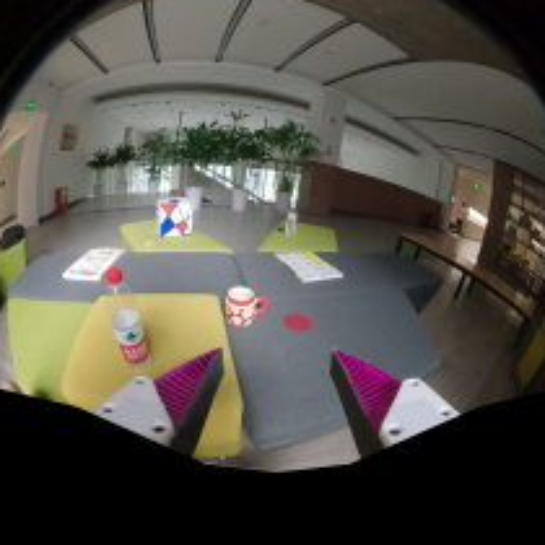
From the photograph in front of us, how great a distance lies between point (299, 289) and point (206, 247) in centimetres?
59.8

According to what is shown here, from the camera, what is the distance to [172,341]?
506mm

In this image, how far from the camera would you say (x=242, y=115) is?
11.490 ft

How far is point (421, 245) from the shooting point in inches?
89.04

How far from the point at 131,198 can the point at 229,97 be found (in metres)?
3.799

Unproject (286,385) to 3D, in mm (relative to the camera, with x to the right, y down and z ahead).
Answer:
(32, 262, 480)

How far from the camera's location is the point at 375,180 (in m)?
5.265

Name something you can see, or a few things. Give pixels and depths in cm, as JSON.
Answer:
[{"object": "red disc", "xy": [299, 320], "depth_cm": 71.8}, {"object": "grey table", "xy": [299, 354], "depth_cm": 58.3}, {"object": "yellow-green mat", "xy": [105, 354], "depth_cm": 40.3}]

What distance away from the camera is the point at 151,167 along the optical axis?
5233 millimetres

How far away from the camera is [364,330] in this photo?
699 mm

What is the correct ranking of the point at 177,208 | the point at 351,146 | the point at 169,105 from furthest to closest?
1. the point at 351,146
2. the point at 169,105
3. the point at 177,208

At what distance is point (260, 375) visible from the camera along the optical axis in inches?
19.72

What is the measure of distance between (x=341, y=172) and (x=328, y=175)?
0.534m

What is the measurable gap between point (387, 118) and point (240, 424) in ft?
22.044

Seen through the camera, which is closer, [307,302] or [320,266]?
[307,302]

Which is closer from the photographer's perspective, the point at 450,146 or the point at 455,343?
the point at 455,343

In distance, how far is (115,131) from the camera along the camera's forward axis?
5577 mm

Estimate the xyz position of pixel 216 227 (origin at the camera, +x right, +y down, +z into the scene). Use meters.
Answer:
(-0.812, -0.656, 3.187)
